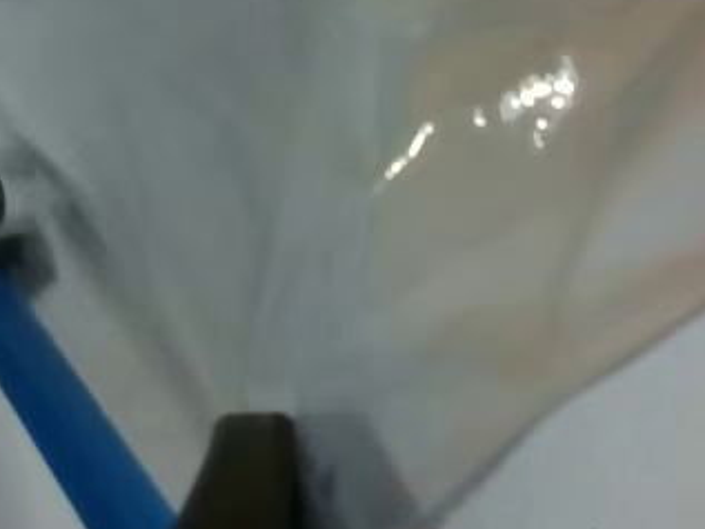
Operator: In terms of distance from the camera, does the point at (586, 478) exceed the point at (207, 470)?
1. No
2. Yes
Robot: 2.
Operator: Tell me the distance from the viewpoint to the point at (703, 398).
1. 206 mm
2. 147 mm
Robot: 1.
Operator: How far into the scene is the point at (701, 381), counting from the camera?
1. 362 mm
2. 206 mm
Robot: 2.
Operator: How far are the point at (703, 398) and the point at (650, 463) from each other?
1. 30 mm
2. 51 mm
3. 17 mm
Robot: 3.
